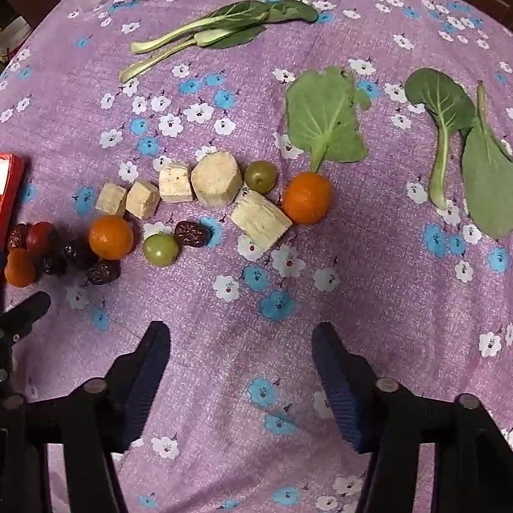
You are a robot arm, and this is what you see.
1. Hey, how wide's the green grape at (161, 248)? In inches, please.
1.1 in
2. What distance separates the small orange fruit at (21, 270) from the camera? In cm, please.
21.5 cm
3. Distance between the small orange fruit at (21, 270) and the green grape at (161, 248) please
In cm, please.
14.2 cm
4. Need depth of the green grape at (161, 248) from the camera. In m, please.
0.209 m
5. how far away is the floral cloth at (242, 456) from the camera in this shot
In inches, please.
7.7 in
